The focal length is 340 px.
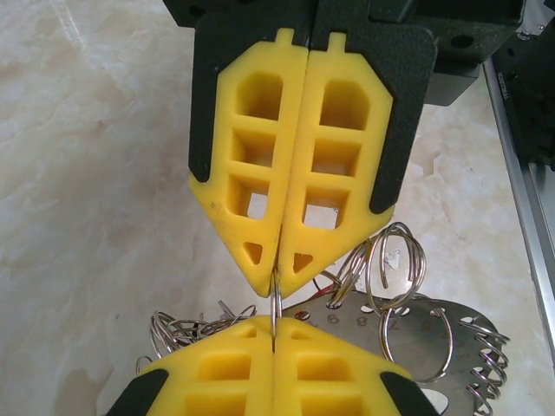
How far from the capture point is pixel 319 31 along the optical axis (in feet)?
0.241

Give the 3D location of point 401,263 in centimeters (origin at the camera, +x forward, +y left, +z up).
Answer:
(24.3, -9.3, -3.7)

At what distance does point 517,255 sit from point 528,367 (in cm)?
8.0

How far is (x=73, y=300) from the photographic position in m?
0.219

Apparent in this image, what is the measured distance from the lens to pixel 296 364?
0.225 feet

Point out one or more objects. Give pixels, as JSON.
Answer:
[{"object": "keyring", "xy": [275, 305]}, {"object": "flat perforated metal plate", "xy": [425, 334]}]

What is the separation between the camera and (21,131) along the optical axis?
0.960 ft

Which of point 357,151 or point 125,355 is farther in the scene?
point 125,355

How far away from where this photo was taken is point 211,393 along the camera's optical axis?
0.059 m

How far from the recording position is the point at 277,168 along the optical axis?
0.270 ft

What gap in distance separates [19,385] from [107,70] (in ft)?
0.930

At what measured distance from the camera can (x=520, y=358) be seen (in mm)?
212

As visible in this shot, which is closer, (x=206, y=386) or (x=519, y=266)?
(x=206, y=386)

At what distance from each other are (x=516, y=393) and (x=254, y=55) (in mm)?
243

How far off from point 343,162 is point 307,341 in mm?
45

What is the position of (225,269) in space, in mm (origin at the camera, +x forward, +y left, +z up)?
(236, 32, -40)

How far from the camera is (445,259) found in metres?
0.247

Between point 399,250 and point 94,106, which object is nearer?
point 399,250
